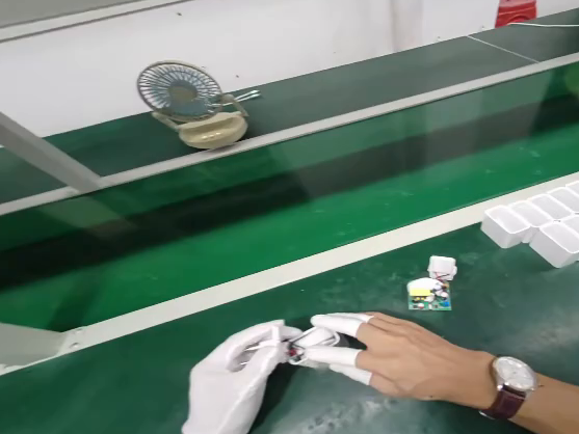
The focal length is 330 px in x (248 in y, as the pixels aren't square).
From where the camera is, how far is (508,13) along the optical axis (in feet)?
5.615

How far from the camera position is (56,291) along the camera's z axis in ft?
2.172

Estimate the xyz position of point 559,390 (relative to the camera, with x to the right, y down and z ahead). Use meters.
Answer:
(0.232, 0.203, 0.239)

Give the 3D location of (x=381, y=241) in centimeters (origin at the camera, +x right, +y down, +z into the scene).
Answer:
(13.6, 4.9, 47.2)

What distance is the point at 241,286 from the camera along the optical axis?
0.507 m

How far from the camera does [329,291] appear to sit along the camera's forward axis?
1.475 ft

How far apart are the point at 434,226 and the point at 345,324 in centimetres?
23.8

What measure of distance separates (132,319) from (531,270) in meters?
0.562

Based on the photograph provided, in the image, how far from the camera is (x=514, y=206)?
0.387 meters

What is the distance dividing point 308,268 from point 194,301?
0.574ft

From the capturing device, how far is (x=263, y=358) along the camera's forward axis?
0.318 metres

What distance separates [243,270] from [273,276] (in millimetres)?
60

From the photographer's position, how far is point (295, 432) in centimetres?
34.9

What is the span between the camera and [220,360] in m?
0.352

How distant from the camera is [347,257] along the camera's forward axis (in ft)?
1.555

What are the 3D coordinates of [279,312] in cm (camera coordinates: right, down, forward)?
(-1.0, 16.9, 45.2)

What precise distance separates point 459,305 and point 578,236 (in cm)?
18.9
